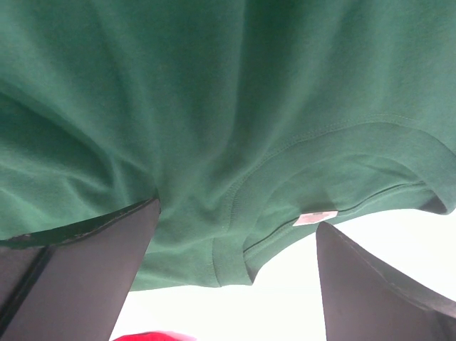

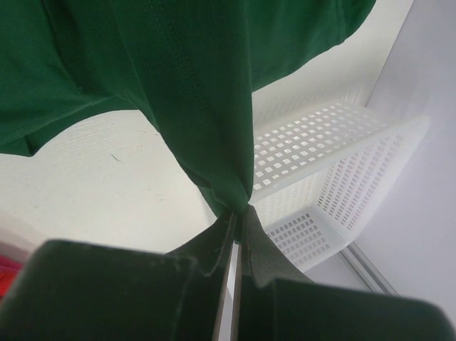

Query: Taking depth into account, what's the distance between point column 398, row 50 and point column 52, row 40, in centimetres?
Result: 32.9 cm
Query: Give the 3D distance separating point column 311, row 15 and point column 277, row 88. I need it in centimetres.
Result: 7.6 cm
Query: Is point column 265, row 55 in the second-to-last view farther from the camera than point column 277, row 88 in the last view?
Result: no
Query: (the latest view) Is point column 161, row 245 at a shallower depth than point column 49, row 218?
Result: no
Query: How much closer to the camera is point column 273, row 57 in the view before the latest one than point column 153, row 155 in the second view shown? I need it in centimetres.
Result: 15.7 cm
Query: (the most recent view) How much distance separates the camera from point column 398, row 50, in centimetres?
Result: 28.8 cm
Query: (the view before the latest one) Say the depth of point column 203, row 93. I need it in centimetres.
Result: 12.3 cm
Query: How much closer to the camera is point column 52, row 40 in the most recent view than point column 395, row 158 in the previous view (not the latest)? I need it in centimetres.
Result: 2.8 cm
